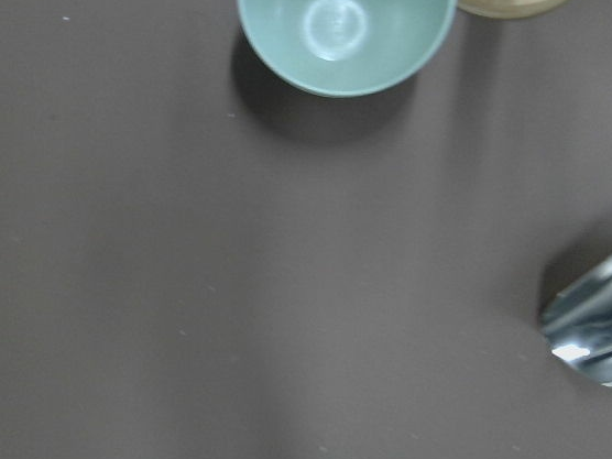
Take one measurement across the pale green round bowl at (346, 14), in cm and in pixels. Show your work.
True size ≈ 13.0 cm
Opposite edges: (240, 17), (452, 17)
Size in pixels = 452 - 240 = 212 px
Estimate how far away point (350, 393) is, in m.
0.357
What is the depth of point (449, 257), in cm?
35.9
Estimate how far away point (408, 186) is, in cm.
36.3
